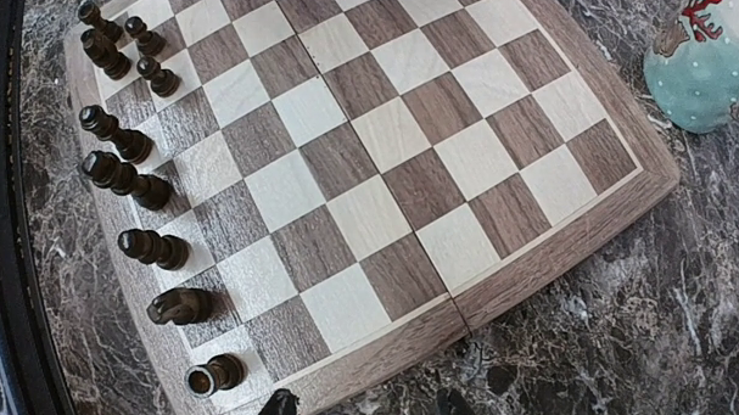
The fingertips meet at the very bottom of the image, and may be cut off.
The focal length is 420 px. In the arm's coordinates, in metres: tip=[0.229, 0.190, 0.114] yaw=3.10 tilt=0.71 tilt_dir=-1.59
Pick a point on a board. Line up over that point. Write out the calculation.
Board: at (397, 141)
Going straight down, the gripper lands at: (369, 365)
Error right in the picture ~ 0.014 m
Error up in the picture ~ 0.102 m
Picture right, in the arm's axes = (cos(yaw), sin(yaw)) = (cos(3.10), sin(3.10)) = (-0.999, 0.042)
Picture up, in the arm's axes = (-sin(yaw), cos(yaw)) = (-0.042, -0.999)
Move = error right * picture right + error up * picture up = 0.014 * (-0.999, 0.042) + 0.102 * (-0.042, -0.999) = (-0.018, -0.101) m
Target = tip + move = (0.229, 0.190) + (-0.018, -0.101) = (0.211, 0.089) m
Length of the move = sqrt((-0.018)**2 + (-0.101)**2) = 0.103 m
Lined up to begin with (within 0.02 m)? 0.103 >= 0.02, so no
